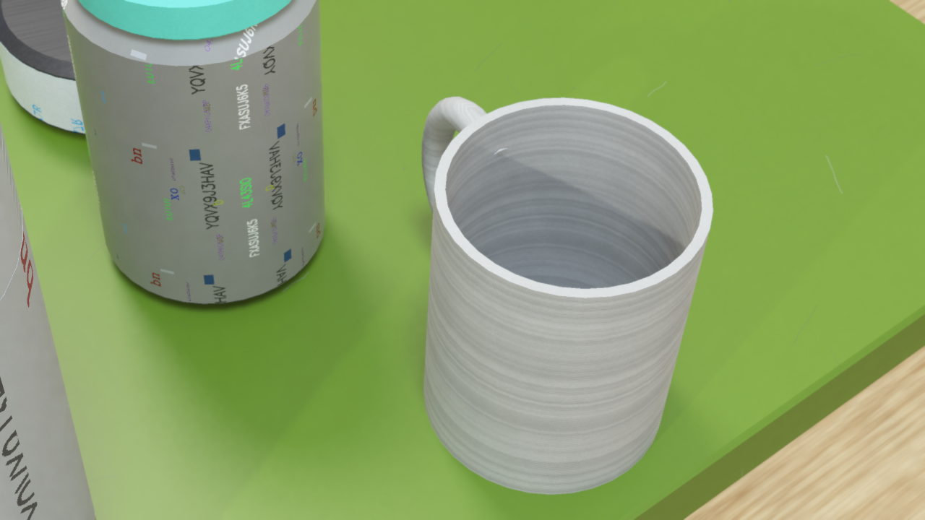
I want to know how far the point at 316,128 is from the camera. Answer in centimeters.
47.3 cm

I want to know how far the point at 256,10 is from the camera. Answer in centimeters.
41.5 cm

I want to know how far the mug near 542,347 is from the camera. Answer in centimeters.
40.5 cm

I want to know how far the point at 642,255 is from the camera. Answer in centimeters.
46.6 cm

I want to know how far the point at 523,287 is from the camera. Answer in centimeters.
38.9 cm

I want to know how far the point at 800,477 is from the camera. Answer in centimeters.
145.9 cm

